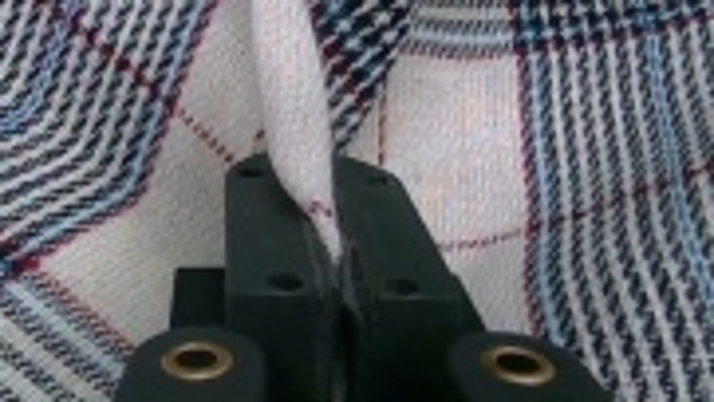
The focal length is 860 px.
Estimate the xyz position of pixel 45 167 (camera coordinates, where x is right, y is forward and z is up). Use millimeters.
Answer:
(-51, 135, 5)

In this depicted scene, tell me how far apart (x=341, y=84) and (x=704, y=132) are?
0.202ft

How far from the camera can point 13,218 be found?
12.6 centimetres

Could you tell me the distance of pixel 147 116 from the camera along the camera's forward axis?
0.457 ft

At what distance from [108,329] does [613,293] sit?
0.074 meters

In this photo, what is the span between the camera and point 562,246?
140 millimetres

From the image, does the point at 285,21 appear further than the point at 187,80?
No

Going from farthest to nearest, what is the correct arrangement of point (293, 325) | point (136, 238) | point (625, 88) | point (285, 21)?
1. point (625, 88)
2. point (136, 238)
3. point (285, 21)
4. point (293, 325)

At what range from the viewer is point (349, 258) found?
9.3cm

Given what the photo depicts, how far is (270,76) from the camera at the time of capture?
0.108 metres

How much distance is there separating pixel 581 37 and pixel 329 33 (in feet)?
0.208

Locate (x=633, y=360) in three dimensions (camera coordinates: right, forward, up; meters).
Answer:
(0.036, 0.123, -0.021)

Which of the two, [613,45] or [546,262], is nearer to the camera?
[546,262]

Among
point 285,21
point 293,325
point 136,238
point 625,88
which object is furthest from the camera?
point 625,88

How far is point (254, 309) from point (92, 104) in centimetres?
7.3

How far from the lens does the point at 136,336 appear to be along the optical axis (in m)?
0.122

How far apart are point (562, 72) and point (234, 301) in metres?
0.100

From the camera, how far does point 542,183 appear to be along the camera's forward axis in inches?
5.84

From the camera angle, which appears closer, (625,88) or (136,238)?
(136,238)

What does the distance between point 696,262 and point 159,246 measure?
0.260ft

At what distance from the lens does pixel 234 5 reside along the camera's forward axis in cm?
13.7

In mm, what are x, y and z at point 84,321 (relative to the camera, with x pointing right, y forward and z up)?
(-39, 120, -17)

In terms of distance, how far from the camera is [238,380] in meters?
0.073
